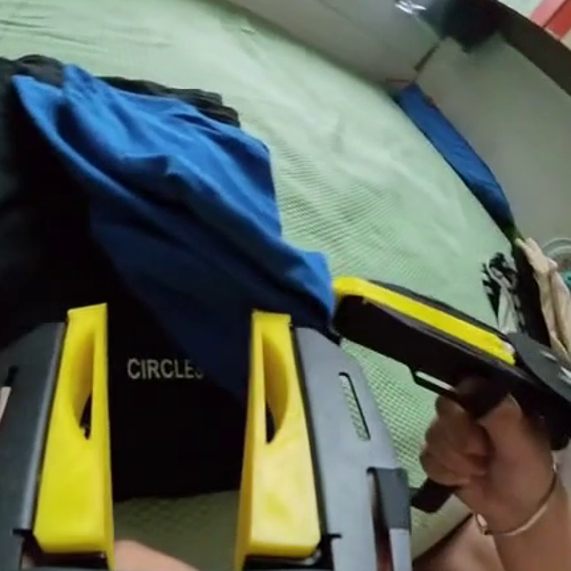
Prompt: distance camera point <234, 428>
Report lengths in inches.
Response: 10.3 inches.

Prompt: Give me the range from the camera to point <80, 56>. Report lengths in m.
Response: 0.477 metres.

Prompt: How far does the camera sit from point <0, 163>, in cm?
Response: 20.2 centimetres.

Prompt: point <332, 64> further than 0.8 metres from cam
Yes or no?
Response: Yes.

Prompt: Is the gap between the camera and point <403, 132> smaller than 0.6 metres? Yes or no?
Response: No.

